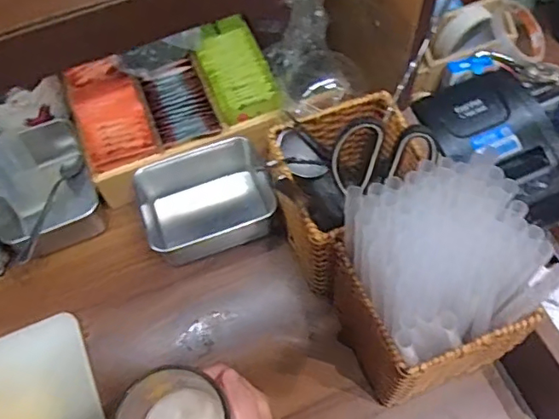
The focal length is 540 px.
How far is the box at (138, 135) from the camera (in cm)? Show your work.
Edge pixels: (81, 145), (271, 70)
Actual span ≈ 23.0 cm
Span in the image = √((271 - 81)² + (145 - 70)²) = 204 px
Depth = focal length · actual span / span in the image = 540 · 23.0 / 204 = 60.9 cm
